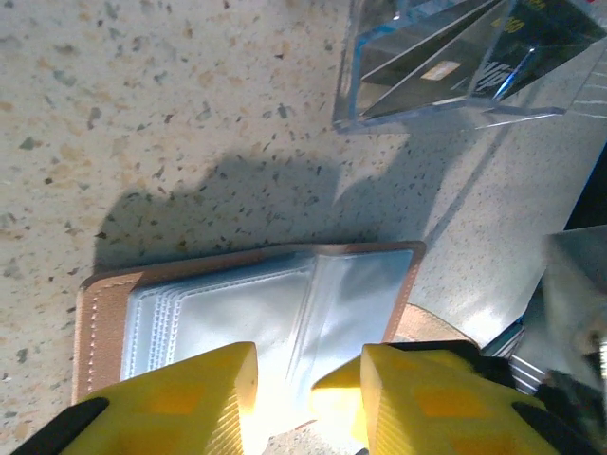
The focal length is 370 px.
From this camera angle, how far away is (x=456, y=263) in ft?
0.93

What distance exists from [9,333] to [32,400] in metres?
0.02

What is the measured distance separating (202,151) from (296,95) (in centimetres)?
3.6

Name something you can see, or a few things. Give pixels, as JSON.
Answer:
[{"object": "clear plastic box", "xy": [379, 109]}]

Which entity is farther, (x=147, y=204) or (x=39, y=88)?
(x=147, y=204)

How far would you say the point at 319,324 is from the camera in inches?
6.40

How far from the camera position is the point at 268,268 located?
129mm

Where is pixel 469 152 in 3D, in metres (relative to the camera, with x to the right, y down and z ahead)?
(0.099, -0.045, 0.220)

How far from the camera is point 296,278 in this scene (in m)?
0.14

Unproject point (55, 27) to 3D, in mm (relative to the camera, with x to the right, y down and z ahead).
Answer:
(-49, -39, 72)

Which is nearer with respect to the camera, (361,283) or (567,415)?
(567,415)

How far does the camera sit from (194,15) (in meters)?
0.09

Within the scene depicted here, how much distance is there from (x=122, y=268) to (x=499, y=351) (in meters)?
0.63

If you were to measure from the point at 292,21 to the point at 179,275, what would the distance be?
81mm

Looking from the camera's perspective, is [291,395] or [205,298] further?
[291,395]

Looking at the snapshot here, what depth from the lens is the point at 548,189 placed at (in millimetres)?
393

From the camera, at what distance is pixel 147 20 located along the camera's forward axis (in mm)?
82

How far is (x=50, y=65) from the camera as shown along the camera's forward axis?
0.241ft
